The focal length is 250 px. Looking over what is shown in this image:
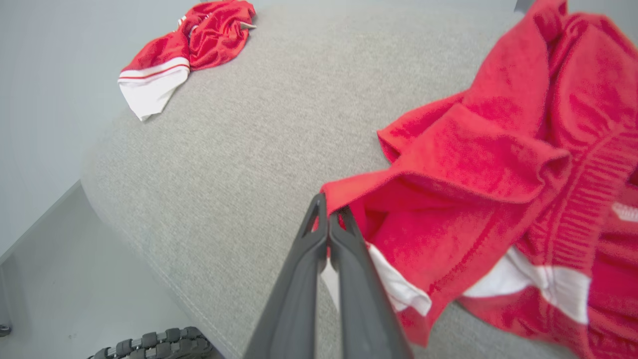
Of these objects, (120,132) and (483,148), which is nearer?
(483,148)

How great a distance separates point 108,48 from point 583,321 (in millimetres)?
1144

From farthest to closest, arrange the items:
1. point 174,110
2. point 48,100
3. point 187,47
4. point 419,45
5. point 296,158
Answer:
point 48,100 > point 187,47 > point 174,110 > point 419,45 > point 296,158

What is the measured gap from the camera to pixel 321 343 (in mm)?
165

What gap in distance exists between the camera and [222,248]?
224mm

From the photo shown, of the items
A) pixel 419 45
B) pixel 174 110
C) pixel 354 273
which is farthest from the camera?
pixel 174 110

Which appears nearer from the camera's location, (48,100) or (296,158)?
(296,158)

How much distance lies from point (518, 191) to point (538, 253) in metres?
0.029

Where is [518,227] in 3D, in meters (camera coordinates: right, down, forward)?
(0.092, 0.023, 0.112)

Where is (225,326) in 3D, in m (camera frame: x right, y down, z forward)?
(-0.075, 0.119, 0.195)

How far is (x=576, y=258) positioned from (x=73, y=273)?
970 mm

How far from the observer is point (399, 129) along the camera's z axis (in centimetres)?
19.4

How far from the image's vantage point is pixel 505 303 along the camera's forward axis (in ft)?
0.419

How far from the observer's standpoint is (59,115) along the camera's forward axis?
2.396ft

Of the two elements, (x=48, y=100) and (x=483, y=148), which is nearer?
(x=483, y=148)

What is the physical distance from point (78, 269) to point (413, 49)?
3.062 feet

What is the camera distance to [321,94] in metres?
0.274

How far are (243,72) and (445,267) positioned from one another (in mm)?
342

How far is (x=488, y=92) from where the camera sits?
126mm

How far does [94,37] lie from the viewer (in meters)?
0.730

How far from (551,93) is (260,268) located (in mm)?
219

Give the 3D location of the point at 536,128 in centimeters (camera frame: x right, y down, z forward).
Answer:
(10.5, -2.4, 11.6)

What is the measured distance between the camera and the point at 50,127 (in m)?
0.722
